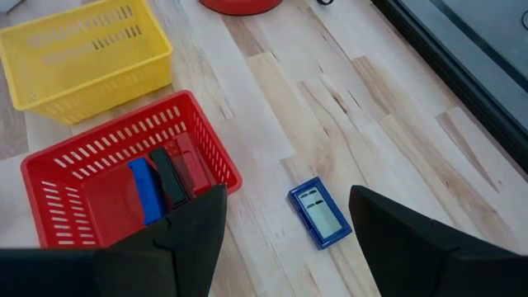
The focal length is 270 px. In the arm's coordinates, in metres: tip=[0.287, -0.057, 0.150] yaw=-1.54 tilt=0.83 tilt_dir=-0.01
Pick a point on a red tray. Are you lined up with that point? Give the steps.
Red tray: at (58, 161)
Where the gripper would land if lowered vertically: (267, 247)
Error right in the picture ~ -0.189 m
Error up in the picture ~ 0.065 m
Picture right, in the arm's axes = (cos(yaw), sin(yaw)) = (cos(-1.54), sin(-1.54)) = (0.031, -1.000)
Picture up, in the arm's axes = (-sin(yaw), cos(yaw)) = (1.000, 0.031)
Move = error right * picture right + error up * picture up = -0.189 * (0.031, -1.000) + 0.065 * (1.000, 0.031) = (0.059, 0.191) m
Goal = tip + move = (0.287, -0.057) + (0.059, 0.191) = (0.346, 0.134) m
Distance to move = sqrt(0.059**2 + 0.191**2) = 0.200 m
Lined up (within 0.02 m)? 0.200 >= 0.02, so no
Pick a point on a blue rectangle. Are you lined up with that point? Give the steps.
Blue rectangle: at (320, 213)
Where the gripper would land if lowered vertically: (267, 247)
Error right in the picture ~ 0.051 m
Error up in the picture ~ 0.031 m
Picture right, in the arm's axes = (cos(yaw), sin(yaw)) = (cos(-1.54), sin(-1.54)) = (0.031, -1.000)
Picture up, in the arm's axes = (-sin(yaw), cos(yaw)) = (1.000, 0.031)
Move = error right * picture right + error up * picture up = 0.051 * (0.031, -1.000) + 0.031 * (1.000, 0.031) = (0.033, -0.050) m
Goal = tip + move = (0.287, -0.057) + (0.033, -0.050) = (0.320, -0.107) m
Distance to move = sqrt(0.033**2 + (-0.050)**2) = 0.060 m
Lined up (within 0.02 m)? 0.060 >= 0.02, so no
